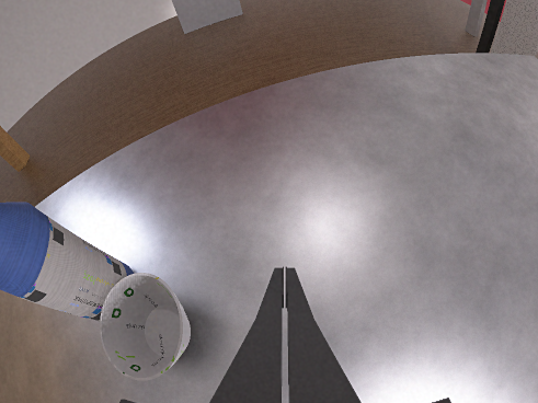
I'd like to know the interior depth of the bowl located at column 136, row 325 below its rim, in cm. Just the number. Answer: 4.2
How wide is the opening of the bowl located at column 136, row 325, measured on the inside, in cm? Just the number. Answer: 7.9
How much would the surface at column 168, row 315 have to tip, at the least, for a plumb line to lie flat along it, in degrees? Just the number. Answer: 90
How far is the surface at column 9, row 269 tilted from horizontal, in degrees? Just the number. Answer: 62
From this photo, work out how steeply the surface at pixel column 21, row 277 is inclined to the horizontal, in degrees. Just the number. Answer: 90
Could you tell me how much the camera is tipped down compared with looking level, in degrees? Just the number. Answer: 57
